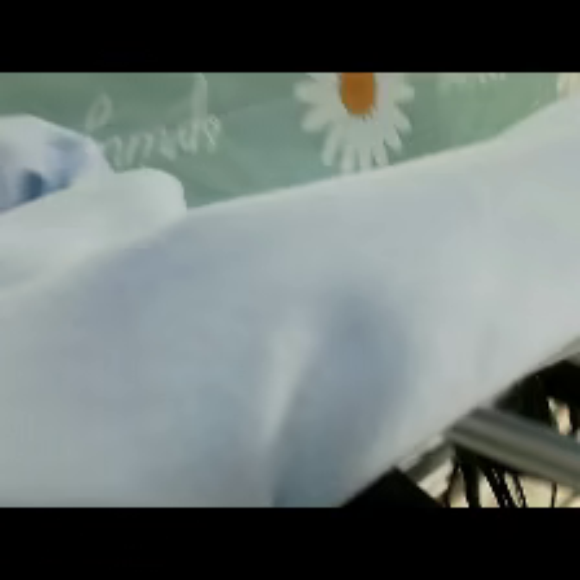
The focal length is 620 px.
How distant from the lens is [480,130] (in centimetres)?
54.3

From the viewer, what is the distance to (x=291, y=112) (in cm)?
41.9

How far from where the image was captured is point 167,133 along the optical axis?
0.368 metres

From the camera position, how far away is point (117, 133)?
0.350m

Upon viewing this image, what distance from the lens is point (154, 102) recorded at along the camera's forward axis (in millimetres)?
361

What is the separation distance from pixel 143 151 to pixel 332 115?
0.490 feet

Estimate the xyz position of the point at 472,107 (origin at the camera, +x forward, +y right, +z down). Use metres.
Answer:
(0.533, 0.173, -0.165)

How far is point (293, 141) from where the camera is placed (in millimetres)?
424

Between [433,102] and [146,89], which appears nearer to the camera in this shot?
[146,89]

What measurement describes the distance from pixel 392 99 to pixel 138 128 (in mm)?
212

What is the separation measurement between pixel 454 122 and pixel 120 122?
0.298m

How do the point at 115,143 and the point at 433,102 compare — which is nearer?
the point at 115,143

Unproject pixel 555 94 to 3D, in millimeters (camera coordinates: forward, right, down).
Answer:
(608, 278, -201)

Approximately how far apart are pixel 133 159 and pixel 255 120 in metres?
0.091

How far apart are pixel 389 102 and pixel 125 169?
22.3cm

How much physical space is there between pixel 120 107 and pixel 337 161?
0.546 feet

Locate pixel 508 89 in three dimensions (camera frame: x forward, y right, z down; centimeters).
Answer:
(56.1, 21.5, -19.0)

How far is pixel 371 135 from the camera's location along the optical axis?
46.5 cm

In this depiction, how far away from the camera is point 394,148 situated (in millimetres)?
481

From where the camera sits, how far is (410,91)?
0.484 m
